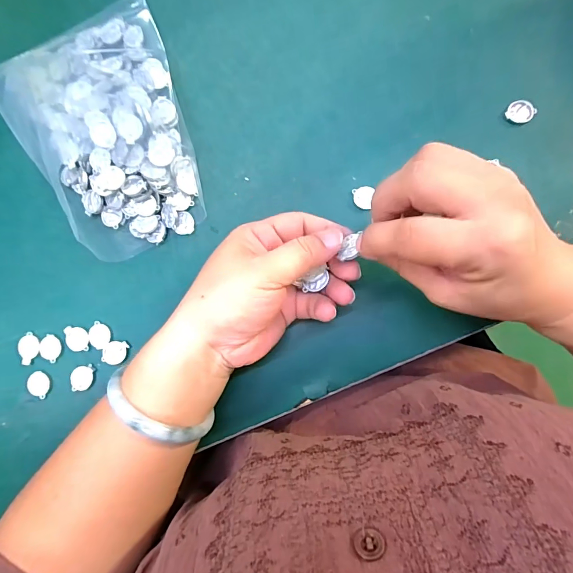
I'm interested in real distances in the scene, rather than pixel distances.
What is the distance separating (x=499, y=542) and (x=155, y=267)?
0.258m

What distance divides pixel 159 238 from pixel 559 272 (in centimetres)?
25.4

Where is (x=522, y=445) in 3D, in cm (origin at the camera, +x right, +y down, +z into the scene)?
(10.5, 7.1, 16.3)

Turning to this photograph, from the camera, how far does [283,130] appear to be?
0.288 meters

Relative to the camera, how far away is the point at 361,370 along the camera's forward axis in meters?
0.260

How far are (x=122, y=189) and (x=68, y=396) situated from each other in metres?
0.160

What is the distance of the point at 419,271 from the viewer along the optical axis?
0.204 meters

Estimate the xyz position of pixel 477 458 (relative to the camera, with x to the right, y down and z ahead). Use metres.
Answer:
(0.085, 0.077, 0.162)

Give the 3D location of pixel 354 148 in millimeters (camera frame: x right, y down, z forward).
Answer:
(52, -104, 283)

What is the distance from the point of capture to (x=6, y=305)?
287 mm

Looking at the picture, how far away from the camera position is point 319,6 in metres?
0.297

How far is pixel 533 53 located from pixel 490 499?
0.306m

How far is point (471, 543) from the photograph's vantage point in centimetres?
13.8

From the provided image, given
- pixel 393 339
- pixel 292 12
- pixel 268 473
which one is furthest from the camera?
pixel 292 12

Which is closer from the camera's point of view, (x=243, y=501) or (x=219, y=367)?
(x=243, y=501)

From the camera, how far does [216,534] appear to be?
170 mm

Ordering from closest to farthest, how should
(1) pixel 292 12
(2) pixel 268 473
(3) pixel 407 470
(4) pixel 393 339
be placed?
(3) pixel 407 470 < (2) pixel 268 473 < (4) pixel 393 339 < (1) pixel 292 12

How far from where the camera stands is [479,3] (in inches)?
11.25

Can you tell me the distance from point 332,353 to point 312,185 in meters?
0.127

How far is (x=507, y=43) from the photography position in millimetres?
280

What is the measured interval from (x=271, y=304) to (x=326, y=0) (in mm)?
257

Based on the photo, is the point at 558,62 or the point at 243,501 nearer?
the point at 243,501

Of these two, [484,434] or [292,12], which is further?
[292,12]
